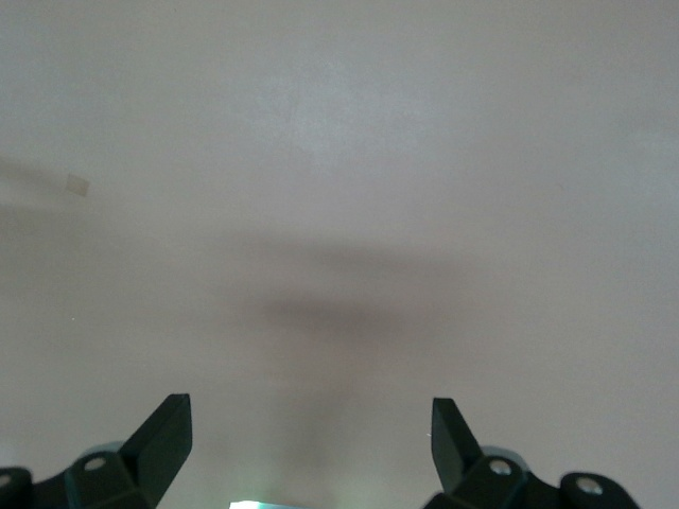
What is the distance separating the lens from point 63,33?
20.18 inches

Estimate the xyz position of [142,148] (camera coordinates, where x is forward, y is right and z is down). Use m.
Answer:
(0.542, -0.265, -0.143)

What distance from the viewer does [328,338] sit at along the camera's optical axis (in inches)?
23.54

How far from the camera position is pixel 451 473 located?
123mm

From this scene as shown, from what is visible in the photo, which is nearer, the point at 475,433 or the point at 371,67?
the point at 371,67

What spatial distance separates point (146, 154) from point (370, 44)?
0.33 meters

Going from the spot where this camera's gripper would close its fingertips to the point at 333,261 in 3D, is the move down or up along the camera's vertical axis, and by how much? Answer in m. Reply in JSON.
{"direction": "up", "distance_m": 0.052}

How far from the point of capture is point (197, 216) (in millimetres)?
561

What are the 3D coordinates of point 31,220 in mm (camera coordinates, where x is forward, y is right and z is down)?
(560, -429, -50)

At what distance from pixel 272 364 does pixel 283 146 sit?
12.27 inches

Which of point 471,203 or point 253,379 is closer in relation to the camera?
point 471,203

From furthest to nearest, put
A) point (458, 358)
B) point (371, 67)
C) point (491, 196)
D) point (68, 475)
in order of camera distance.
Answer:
1. point (458, 358)
2. point (491, 196)
3. point (371, 67)
4. point (68, 475)

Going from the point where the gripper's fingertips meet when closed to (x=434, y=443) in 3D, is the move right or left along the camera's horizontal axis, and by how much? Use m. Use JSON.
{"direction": "right", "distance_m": 0.043}

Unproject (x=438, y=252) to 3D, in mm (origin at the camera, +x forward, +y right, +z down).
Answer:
(573, 135, -5)

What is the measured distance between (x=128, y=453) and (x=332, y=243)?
1.526 ft

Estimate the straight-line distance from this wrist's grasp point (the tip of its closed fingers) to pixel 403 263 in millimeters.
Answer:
426

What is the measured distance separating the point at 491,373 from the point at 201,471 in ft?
1.56

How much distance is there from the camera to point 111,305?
0.59 m

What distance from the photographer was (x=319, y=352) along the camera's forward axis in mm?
602

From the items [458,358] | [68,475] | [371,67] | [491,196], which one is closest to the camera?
[68,475]

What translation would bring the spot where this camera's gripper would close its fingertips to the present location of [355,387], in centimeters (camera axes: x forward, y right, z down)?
(45.0, 3.1, 13.7)

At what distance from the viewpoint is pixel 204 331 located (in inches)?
23.41

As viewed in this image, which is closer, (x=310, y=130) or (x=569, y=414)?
(x=310, y=130)

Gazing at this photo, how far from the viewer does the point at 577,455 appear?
64.0 cm

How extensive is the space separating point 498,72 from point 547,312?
33.9 cm

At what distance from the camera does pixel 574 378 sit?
61.3 cm

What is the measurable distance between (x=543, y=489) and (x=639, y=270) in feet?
1.99
